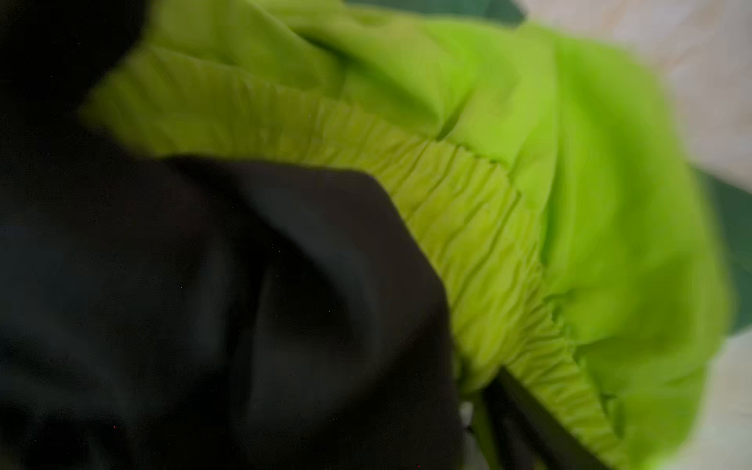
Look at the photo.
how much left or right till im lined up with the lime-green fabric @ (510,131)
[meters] 0.044 meters right
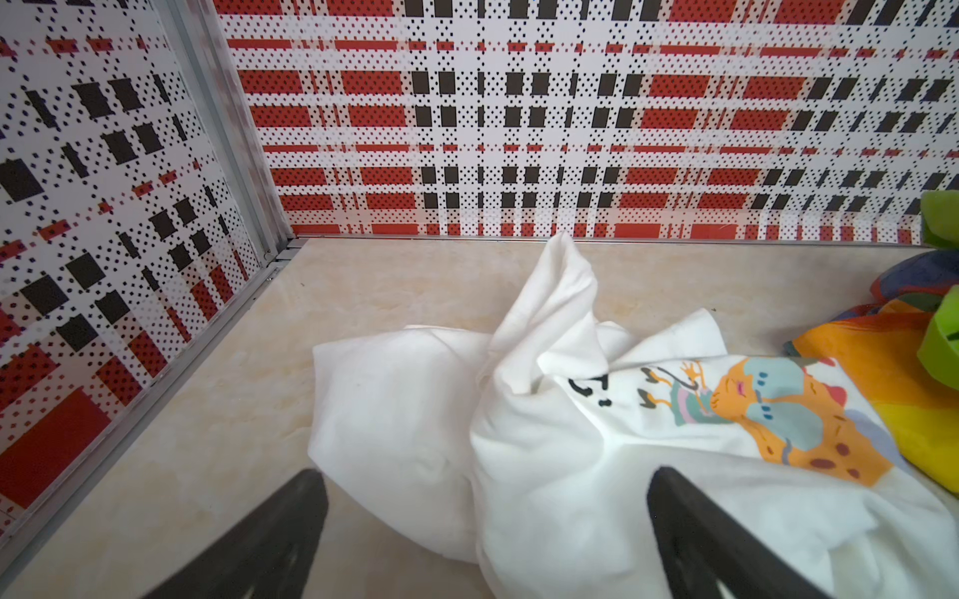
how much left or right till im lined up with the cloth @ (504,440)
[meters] 0.009 meters right
